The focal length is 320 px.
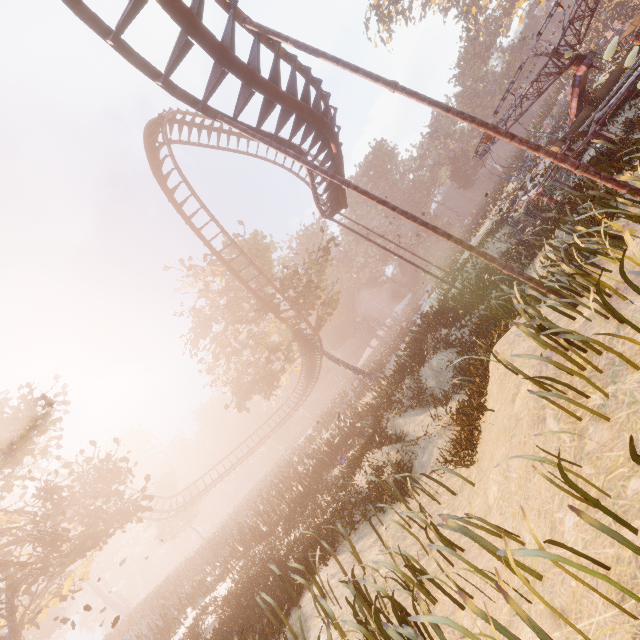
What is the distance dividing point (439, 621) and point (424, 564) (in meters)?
3.68

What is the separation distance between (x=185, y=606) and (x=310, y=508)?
516 inches

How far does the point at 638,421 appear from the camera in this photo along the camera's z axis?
10.3ft

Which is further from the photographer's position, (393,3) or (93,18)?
(393,3)

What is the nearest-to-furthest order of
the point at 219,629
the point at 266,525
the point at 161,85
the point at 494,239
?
the point at 161,85 → the point at 219,629 → the point at 266,525 → the point at 494,239

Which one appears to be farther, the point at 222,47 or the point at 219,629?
the point at 219,629

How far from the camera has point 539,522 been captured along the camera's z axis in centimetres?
383

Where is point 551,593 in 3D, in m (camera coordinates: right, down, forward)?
(2.27, 2.68, 3.13)

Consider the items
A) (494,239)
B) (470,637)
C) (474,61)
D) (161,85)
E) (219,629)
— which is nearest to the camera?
(470,637)

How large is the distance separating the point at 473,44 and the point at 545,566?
2907 inches

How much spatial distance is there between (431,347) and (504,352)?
24.0ft

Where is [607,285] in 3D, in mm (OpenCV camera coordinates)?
(4071, -489, 4531)

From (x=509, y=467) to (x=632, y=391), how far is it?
2.19 meters

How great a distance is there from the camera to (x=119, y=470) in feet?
53.6

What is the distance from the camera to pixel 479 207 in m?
55.2

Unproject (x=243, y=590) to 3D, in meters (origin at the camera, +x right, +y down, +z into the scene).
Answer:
(-3.02, 10.67, 12.62)

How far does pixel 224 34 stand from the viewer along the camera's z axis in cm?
699

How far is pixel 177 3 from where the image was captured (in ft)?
18.6

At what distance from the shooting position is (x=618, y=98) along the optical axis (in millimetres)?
10500

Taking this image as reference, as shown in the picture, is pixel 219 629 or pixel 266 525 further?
pixel 266 525

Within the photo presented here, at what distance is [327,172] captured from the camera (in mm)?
7531

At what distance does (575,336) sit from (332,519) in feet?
28.1

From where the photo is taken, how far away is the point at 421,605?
339 centimetres
